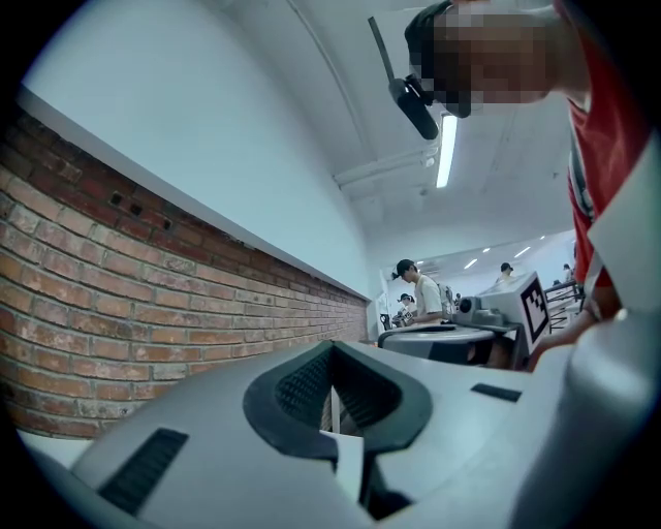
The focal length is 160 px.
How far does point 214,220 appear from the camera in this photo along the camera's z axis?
1.572 feet

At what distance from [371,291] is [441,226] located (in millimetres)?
2075

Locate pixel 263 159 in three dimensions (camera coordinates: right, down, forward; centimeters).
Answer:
(-34.2, -55.1, 68.4)

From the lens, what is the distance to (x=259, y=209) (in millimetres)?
633

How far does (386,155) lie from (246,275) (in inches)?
98.25

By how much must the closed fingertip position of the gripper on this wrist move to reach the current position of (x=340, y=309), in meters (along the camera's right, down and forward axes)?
(0.108, 0.438, 1.588)

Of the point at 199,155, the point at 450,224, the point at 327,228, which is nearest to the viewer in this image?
the point at 199,155

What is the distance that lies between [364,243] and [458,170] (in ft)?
7.78

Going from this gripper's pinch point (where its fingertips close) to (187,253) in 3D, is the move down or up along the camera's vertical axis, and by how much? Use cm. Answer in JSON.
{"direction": "up", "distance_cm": 9.5}

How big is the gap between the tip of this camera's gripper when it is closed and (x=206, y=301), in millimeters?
597

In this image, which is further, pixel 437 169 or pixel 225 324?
pixel 437 169

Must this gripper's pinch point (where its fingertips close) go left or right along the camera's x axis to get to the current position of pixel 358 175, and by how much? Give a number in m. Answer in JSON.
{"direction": "right", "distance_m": 0.372}

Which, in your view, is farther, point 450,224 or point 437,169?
point 450,224

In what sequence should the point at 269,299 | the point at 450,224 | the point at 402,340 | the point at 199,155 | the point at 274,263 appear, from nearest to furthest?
the point at 402,340 → the point at 199,155 → the point at 269,299 → the point at 274,263 → the point at 450,224

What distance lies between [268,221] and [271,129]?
2.147ft

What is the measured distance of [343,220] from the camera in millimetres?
1915

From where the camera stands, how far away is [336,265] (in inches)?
55.52

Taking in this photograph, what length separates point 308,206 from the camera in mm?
1087

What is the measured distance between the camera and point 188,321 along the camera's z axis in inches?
15.81

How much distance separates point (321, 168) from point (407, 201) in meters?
2.26

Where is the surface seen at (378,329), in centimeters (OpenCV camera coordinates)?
(92.4, 121.2, 277.4)

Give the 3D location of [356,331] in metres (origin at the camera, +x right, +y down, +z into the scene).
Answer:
(0.388, 0.948, 2.132)

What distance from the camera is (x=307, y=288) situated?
1146mm

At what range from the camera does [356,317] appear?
2.26 metres

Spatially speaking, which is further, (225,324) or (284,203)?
(284,203)

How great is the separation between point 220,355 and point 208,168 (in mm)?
681

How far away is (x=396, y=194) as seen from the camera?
2.76 meters
